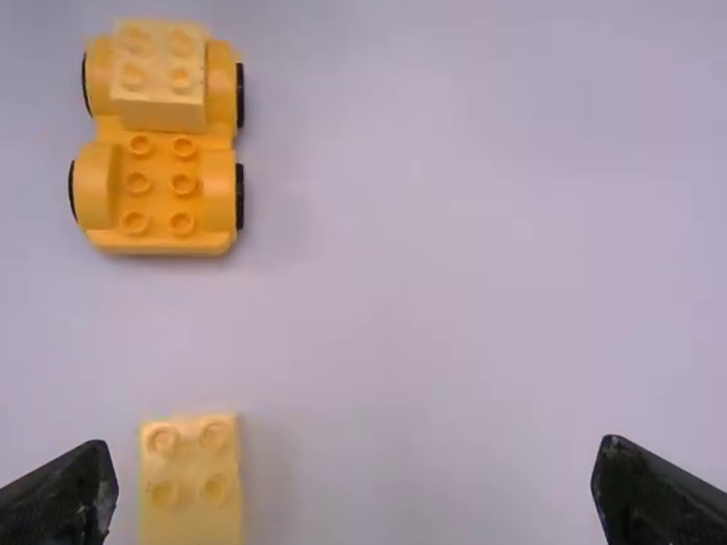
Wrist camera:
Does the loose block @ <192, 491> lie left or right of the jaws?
left
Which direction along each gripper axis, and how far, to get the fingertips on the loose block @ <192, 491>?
5.3 centimeters left, then 5.6 centimeters down, then 4.2 centimeters forward
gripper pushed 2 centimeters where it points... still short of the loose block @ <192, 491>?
yes
